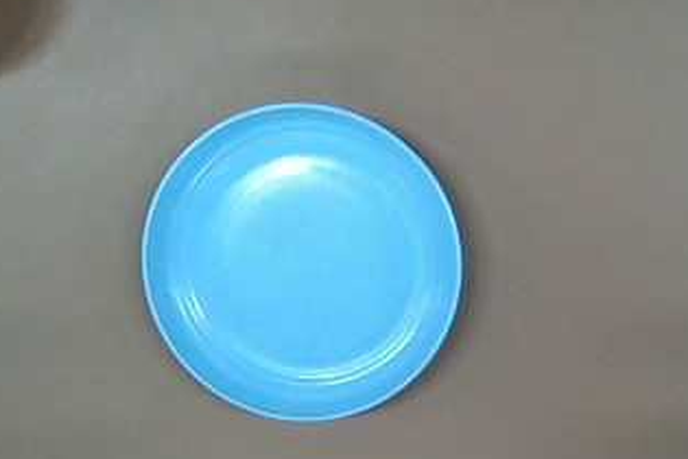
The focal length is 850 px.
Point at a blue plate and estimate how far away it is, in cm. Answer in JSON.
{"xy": [300, 234], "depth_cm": 53.5}
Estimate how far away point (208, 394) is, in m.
0.558
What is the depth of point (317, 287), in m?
0.539
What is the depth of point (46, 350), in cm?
55.6
